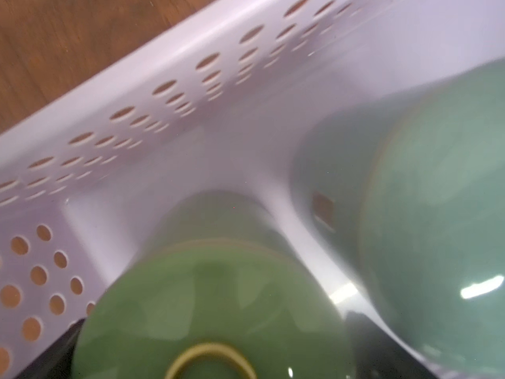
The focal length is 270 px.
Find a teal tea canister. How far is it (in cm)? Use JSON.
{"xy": [450, 184], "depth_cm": 6.3}
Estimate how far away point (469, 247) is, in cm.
6.3
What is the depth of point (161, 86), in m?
0.086
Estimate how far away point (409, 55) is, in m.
0.144
